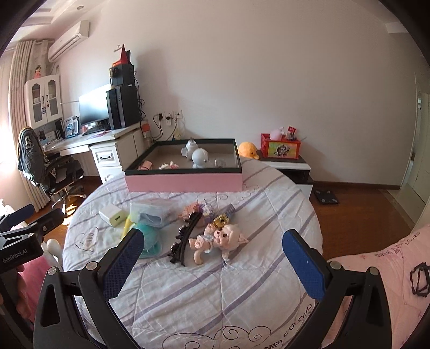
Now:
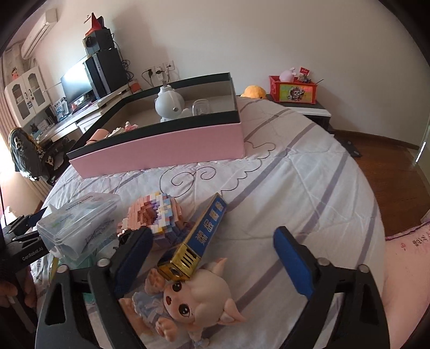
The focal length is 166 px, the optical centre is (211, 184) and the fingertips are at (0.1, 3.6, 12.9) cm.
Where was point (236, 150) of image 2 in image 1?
[238, 187]
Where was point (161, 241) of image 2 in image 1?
[207, 219]
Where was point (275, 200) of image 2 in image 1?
[257, 208]
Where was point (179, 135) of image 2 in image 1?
[207, 176]
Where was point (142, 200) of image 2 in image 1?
[193, 203]
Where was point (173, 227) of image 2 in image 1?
[212, 214]
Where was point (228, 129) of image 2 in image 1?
[235, 176]
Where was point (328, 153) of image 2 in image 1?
[287, 191]
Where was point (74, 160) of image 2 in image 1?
[129, 177]
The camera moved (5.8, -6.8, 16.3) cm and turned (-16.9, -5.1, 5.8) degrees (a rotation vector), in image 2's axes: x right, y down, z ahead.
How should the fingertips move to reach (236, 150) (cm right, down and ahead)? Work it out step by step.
In image 1: (238, 187)
Lens distortion: too large to triangulate
Depth ≈ 18.2 cm
Right of the camera = (x - centre x) · depth / focal length = (236 - 211) · 18.2 / 166 = 2.7 cm
Down from the camera = (y - centre y) · depth / focal length = (150 - 184) · 18.2 / 166 = -3.7 cm
From the fingertips = (right, down, depth) - fingertips = (2.7, -3.7, 18.2) - (0.1, 3.6, 12.9) = (2.6, -7.3, 5.3) cm
Between the fingers? no
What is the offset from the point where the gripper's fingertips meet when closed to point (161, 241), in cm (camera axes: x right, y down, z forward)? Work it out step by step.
In image 1: (207, 219)
Lens distortion: small
Corrected for the turn = (207, 219) rotated by (16.9, 5.1, -5.8) degrees = (223, 169)
Disparity in y = 169 - 241 = -72 px
Pixels from centre = 169 - 184 = -15 px
Depth = (focal length · move down - pixels from centre · move ahead) / disparity = (166 · (-6.8) - (-15) · 16.3) / (-72) = (-1128.8 - (-244.5)) / (-72) = -884.3 / (-72) = 12.3 cm
Right of the camera ≈ -4.1 cm
Down from the camera ≈ 4.6 cm
From the fingertips = (right, down, depth) - fingertips = (-4.1, 4.6, 12.3) - (0.1, 3.6, 12.9) = (-4.2, 1.0, -0.6) cm
Between the fingers? maybe
